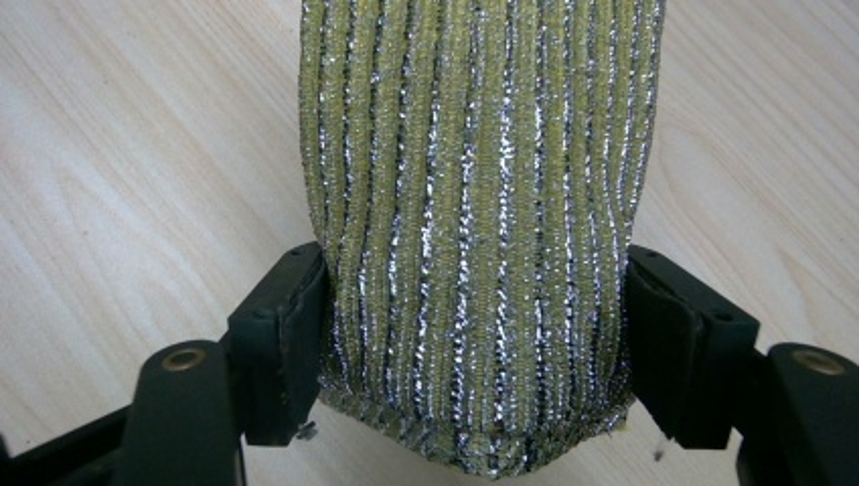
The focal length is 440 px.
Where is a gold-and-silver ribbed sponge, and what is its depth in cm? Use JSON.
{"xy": [479, 102], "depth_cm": 7.0}
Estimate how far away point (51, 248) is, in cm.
15.1
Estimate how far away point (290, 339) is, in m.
0.070
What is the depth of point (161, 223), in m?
0.156
